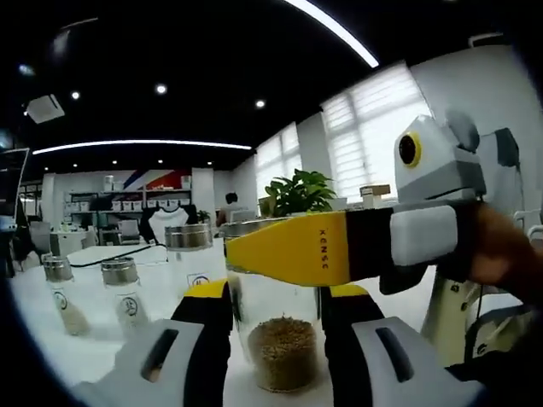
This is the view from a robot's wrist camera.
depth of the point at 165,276 In this image, the depth of the point at 165,276 is roughly 0.34 m.
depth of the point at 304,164 In this image, the depth of the point at 304,164 is roughly 3.11 m.
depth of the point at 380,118 In this image, the depth of the point at 380,118 is roughly 1.88 m.
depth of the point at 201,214 In this image, the depth of the point at 201,214 is roughly 3.16 m.
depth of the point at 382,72 In this image, the depth of the point at 382,72 is roughly 1.66 m.
